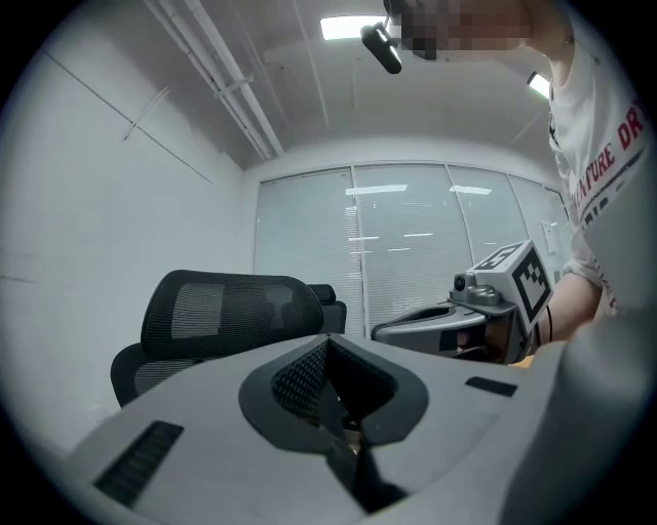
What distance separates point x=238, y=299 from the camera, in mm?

301 mm

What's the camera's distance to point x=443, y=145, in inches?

56.2 in

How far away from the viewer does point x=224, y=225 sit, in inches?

55.4 in

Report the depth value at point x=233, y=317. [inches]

10.9 in

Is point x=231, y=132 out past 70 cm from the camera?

yep

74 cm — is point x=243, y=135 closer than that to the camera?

nope

